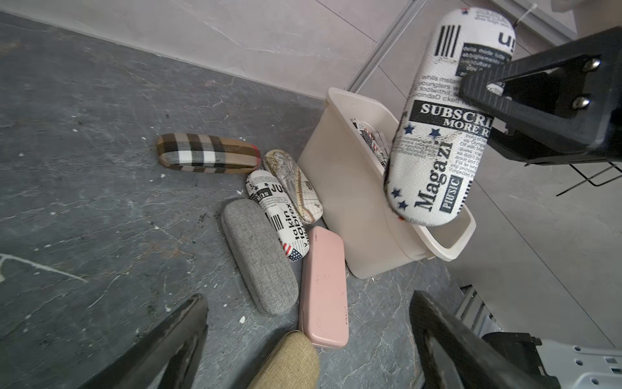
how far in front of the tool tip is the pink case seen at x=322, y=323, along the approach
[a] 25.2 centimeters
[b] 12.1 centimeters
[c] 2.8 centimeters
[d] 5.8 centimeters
[b] 12.1 centimeters
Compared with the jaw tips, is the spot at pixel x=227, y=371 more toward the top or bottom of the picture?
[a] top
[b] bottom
[b] bottom
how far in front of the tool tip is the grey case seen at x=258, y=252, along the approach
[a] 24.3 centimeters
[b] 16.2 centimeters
[b] 16.2 centimeters
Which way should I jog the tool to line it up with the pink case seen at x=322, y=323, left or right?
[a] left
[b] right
[b] right
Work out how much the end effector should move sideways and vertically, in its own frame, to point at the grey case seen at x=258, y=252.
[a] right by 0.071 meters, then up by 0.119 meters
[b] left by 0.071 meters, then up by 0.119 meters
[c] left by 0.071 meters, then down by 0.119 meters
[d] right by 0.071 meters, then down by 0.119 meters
[c] left by 0.071 meters, then down by 0.119 meters
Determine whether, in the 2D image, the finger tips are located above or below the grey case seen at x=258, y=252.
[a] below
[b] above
[a] below
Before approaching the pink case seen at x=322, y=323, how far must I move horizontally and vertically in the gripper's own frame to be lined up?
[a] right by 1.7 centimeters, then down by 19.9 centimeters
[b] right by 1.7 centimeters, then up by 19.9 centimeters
[a] right by 1.7 centimeters, then down by 19.9 centimeters
